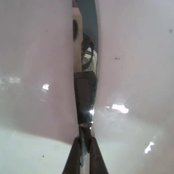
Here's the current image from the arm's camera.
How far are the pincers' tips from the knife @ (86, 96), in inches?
About 1.7in.
